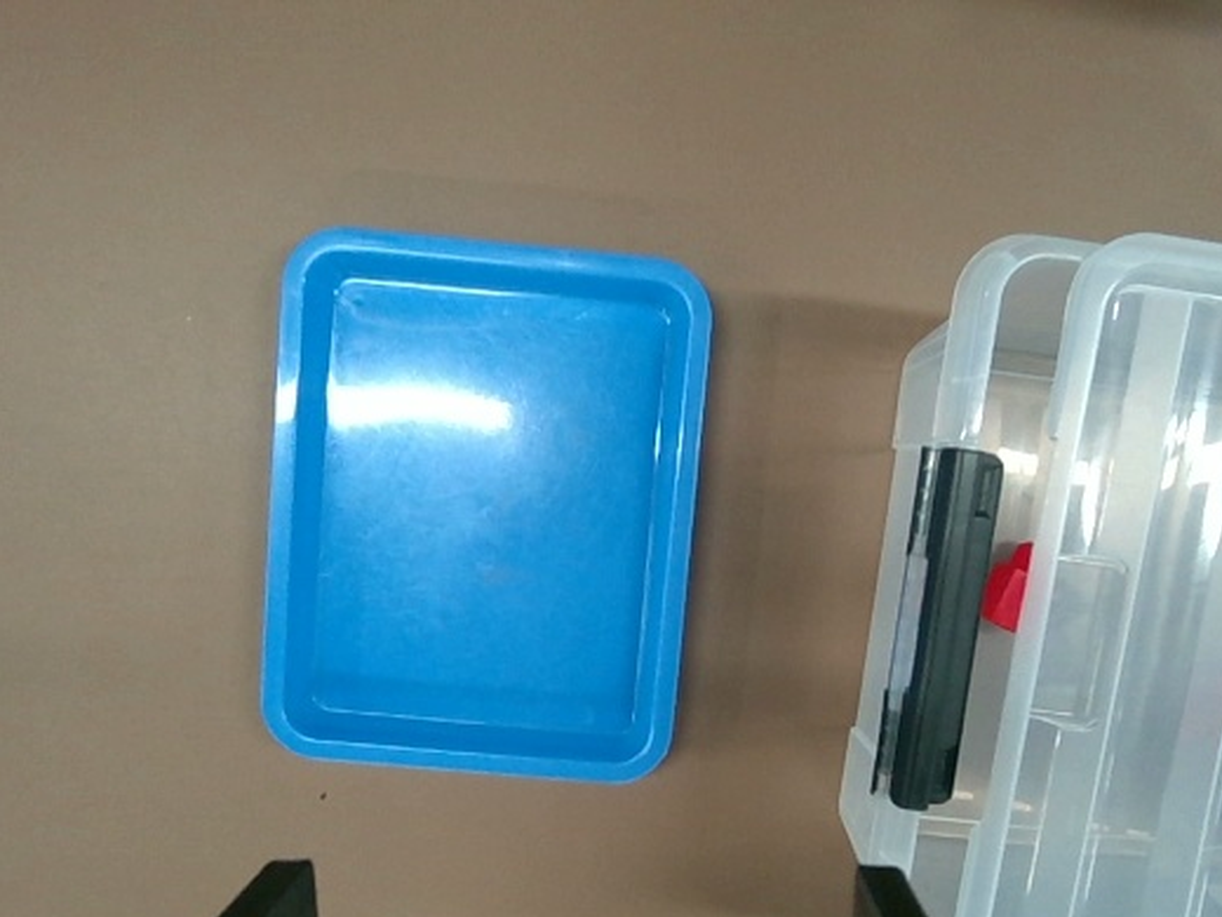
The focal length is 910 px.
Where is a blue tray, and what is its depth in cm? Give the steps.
Pixel: (489, 405)
Edges: (457, 767), (502, 245)
Apparent span = sqrt((502 - 457)^2 + (767 - 245)^2) = 524 px
Actual span ≈ 32.8 cm
Distance = focal length * actual span / apparent span = 910 * 32.8 / 524 = 57.0 cm
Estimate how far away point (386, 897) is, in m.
0.623
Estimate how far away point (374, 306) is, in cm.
57.9
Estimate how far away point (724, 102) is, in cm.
57.4
